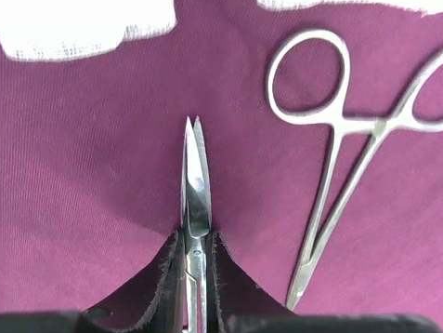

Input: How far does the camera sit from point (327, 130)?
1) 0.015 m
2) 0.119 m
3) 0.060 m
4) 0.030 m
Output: 2) 0.119 m
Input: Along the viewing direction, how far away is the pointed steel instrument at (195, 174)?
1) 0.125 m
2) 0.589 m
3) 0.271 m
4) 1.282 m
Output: 1) 0.125 m
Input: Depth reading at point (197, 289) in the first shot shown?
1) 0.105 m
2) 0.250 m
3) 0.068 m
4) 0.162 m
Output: 4) 0.162 m
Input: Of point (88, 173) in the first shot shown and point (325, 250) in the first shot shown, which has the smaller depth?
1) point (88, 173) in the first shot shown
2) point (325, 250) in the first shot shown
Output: 1) point (88, 173) in the first shot shown
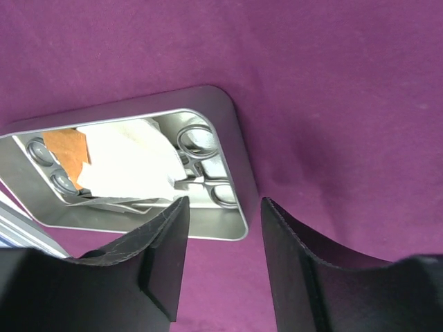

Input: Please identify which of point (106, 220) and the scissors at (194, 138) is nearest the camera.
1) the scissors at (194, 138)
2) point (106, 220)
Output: 1) the scissors at (194, 138)
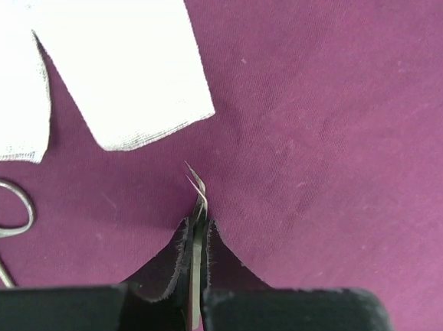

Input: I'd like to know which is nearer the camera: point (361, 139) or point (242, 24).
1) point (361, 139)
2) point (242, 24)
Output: 2) point (242, 24)
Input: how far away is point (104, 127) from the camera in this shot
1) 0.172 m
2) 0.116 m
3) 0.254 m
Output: 2) 0.116 m
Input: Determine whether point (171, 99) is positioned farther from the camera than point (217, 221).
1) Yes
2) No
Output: 2) No
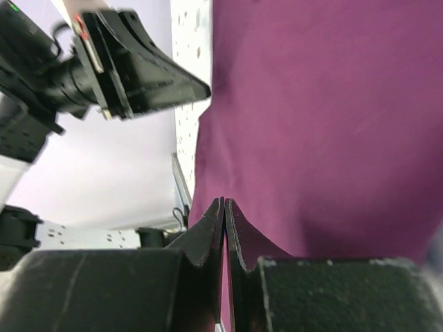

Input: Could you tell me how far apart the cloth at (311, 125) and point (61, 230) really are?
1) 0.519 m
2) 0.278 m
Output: 1) 0.519 m
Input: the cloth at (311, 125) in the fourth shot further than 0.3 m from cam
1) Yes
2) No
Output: 2) No
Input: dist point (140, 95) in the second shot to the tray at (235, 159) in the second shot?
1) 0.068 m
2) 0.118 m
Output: 1) 0.068 m
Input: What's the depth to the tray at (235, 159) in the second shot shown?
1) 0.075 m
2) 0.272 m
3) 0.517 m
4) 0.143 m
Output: 4) 0.143 m
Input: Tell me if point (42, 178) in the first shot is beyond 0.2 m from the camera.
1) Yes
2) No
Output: 2) No
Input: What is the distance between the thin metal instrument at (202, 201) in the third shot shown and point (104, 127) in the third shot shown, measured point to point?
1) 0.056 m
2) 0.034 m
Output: 1) 0.056 m
